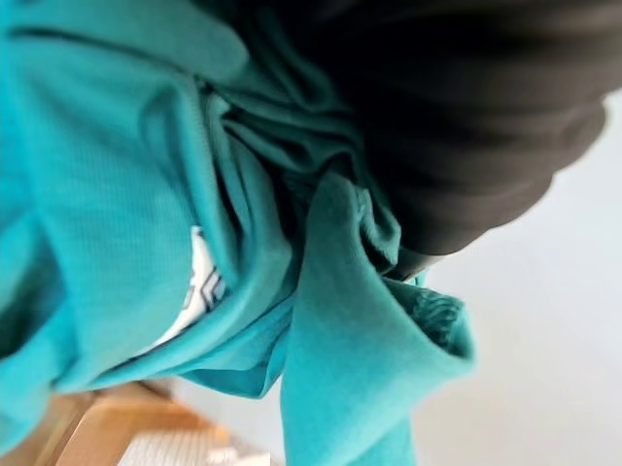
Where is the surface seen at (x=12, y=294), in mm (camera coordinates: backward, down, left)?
(-70, 10, 71)

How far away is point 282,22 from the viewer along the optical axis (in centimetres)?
6.9

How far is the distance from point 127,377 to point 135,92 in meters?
0.07

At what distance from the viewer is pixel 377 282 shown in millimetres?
70

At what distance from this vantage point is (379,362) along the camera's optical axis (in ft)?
0.23

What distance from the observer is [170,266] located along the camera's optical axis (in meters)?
0.08

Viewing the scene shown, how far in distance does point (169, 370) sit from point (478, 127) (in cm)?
10.8

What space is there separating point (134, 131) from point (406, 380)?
8.5 centimetres

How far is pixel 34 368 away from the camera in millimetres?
72

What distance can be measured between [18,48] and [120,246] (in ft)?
0.15

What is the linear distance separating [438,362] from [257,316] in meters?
0.05

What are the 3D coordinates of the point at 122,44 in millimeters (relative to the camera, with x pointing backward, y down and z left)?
(-67, -46, 43)

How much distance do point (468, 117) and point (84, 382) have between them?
111mm

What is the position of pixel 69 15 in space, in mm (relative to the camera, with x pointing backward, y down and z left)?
(-62, -49, 52)

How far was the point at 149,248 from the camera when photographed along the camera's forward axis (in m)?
0.07

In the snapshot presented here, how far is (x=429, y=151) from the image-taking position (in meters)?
0.07

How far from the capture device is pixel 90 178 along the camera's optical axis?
0.227 feet

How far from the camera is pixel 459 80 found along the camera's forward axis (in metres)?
0.06
